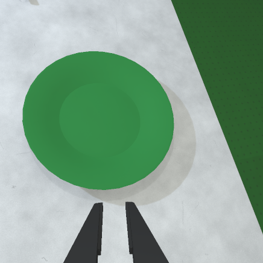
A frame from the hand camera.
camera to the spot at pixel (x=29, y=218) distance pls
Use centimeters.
24.9 cm
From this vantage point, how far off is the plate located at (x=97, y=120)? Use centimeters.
30.6 cm
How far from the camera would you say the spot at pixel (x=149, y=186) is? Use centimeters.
29.5 cm
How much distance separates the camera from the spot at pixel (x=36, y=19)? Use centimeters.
34.5 cm
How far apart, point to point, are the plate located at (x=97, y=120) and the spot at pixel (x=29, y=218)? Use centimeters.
14.2 cm
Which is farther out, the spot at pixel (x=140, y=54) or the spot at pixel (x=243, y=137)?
The spot at pixel (x=243, y=137)
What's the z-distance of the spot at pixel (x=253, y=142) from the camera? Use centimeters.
139.3 cm
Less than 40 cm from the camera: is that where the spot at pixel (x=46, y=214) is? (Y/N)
Y
